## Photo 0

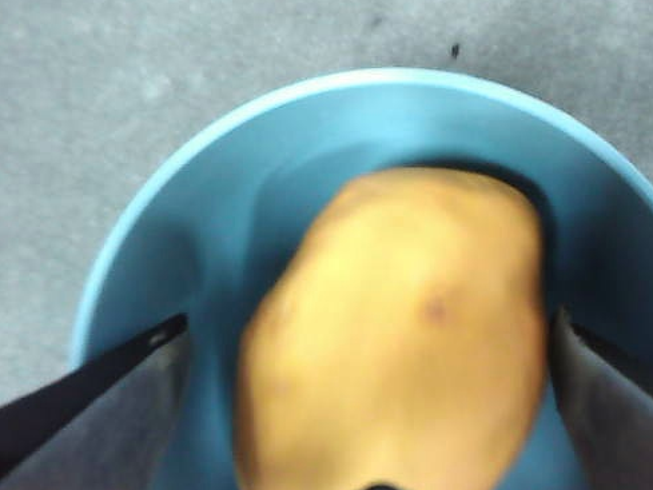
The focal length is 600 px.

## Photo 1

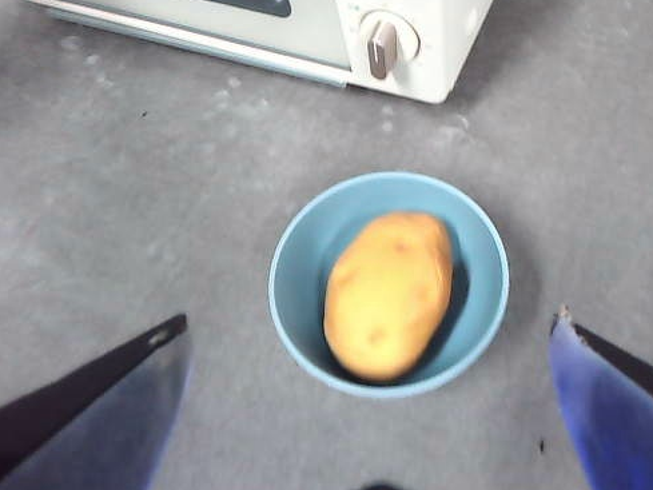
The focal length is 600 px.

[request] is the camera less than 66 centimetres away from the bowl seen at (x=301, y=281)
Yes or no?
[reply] Yes.
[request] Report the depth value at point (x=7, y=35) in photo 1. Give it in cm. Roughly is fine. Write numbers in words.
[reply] Fifty-two centimetres.
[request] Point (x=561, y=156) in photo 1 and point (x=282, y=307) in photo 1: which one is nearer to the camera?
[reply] Point (x=282, y=307) in photo 1.
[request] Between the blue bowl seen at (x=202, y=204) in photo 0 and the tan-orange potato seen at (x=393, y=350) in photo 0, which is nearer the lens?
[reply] The tan-orange potato.
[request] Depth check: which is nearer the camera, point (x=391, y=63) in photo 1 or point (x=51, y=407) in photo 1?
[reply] Point (x=51, y=407) in photo 1.
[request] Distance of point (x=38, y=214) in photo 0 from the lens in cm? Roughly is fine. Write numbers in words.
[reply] Eighteen centimetres.
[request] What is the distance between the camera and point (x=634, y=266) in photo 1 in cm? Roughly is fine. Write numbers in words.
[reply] Thirty-three centimetres.
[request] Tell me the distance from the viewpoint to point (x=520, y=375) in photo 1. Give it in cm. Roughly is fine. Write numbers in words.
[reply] Thirty-two centimetres.
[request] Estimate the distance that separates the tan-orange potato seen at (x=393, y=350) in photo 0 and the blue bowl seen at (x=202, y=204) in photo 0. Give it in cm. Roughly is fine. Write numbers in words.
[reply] Five centimetres.
